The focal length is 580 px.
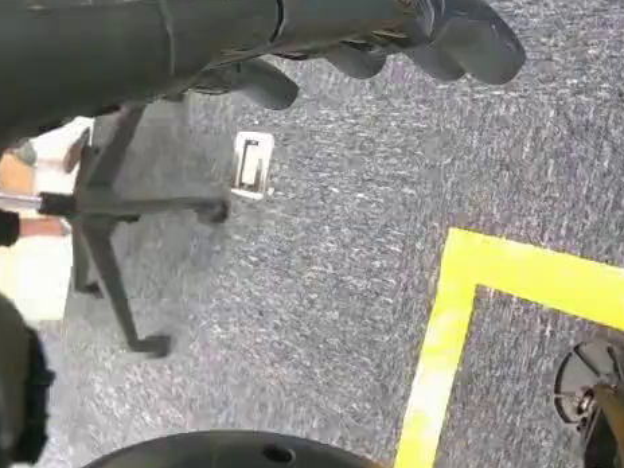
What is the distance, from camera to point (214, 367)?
46.50 inches

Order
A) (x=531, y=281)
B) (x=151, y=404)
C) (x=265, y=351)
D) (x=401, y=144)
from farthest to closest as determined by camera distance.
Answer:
1. (x=151, y=404)
2. (x=265, y=351)
3. (x=401, y=144)
4. (x=531, y=281)

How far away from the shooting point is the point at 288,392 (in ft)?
3.250

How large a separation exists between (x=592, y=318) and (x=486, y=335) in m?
0.142

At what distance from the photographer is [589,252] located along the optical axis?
614 mm

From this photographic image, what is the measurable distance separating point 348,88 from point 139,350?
846 millimetres

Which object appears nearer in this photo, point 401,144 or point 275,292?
point 401,144

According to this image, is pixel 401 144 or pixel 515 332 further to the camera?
pixel 401 144

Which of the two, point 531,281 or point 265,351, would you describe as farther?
point 265,351

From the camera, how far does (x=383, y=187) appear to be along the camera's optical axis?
884mm

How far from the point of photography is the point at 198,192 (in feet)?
4.361

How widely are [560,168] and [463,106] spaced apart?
0.594 feet

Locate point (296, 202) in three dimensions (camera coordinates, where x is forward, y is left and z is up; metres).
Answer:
(1.050, 0.024, 0.056)

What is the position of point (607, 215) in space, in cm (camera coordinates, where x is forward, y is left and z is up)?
(60.5, -32.7, 2.1)

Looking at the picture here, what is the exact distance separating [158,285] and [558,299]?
100.6 centimetres

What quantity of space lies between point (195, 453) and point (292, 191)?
3.021 ft

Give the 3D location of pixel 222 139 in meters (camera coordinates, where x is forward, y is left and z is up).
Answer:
(1.276, 0.186, 0.202)

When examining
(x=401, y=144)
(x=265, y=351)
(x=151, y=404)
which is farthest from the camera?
(x=151, y=404)

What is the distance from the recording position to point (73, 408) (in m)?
1.699

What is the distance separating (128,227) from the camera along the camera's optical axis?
156.9 cm

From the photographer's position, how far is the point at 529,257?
26.47 inches

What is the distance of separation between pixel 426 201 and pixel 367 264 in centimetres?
14.4

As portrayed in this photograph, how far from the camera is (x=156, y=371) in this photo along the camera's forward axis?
53.72 inches
